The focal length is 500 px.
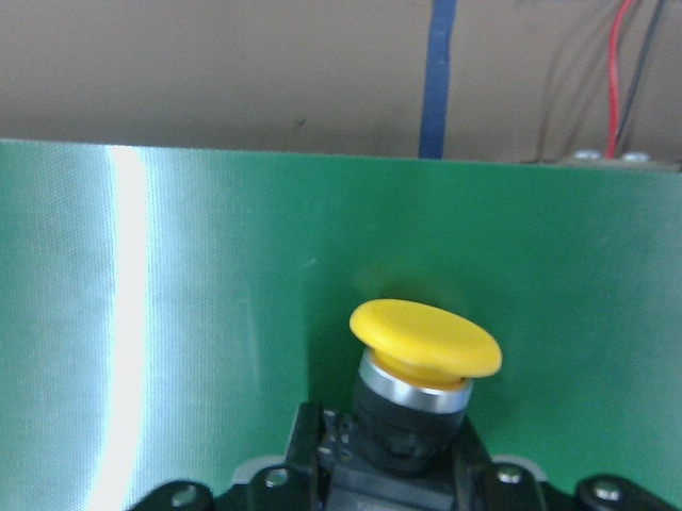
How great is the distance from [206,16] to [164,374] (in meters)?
0.146

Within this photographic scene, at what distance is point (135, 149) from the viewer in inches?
5.69

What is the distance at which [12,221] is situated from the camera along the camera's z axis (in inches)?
5.87

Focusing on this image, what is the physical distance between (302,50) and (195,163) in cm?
8.9

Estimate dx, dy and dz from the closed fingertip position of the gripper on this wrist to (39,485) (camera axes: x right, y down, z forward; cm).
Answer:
(-11.1, 1.8, 0.1)

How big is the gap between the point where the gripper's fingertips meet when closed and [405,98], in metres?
0.134

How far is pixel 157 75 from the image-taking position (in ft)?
0.689

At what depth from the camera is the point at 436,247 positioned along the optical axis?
0.148 metres

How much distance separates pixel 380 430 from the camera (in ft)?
0.420

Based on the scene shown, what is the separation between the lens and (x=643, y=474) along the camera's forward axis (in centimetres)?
15.6

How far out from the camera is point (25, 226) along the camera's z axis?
0.149m

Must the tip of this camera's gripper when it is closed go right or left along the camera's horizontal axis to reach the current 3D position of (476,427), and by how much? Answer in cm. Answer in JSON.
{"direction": "right", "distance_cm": 3.0}

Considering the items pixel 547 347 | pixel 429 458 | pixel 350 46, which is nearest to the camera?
pixel 429 458

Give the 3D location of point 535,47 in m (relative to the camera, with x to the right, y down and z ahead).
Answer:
(0.079, -0.086, 0.204)

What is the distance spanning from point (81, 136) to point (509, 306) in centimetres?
18.9

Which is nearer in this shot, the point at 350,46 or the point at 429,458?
the point at 429,458

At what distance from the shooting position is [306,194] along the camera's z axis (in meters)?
0.146

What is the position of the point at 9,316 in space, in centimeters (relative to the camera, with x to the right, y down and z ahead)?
(-10.4, 1.9, 15.4)

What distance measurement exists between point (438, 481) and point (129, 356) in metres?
0.099

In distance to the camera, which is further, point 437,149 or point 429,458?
point 437,149

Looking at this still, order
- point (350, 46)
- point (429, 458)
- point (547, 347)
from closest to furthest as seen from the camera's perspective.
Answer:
point (429, 458) → point (547, 347) → point (350, 46)

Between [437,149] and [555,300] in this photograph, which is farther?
[437,149]

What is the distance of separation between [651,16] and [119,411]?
250 millimetres

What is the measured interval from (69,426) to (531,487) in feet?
0.454

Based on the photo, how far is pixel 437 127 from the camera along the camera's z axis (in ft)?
0.687

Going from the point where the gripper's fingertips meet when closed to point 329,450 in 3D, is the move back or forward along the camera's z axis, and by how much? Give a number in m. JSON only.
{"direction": "back", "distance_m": 0.029}

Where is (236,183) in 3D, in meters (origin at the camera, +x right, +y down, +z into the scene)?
(-0.032, -0.021, 0.146)
